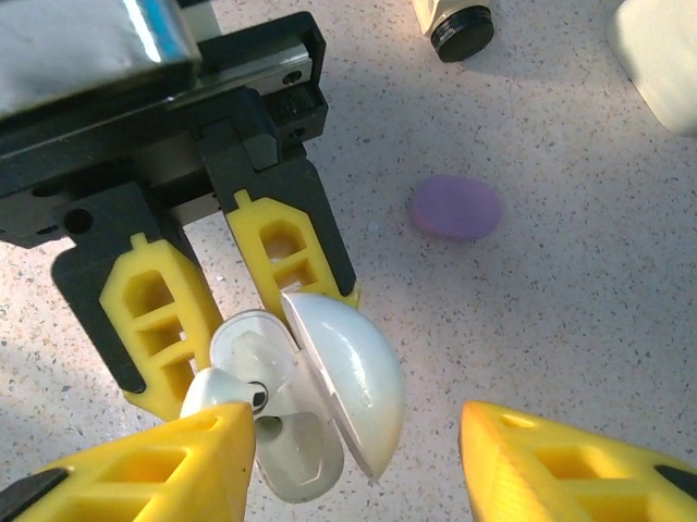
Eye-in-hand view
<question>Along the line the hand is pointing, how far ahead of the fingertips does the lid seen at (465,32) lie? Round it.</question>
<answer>Around 26 centimetres to go.</answer>
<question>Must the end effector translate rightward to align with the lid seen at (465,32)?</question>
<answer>Yes.</answer>
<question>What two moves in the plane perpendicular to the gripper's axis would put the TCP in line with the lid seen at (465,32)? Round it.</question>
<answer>The gripper should go 8 centimetres to the right and 9 centimetres up.</answer>
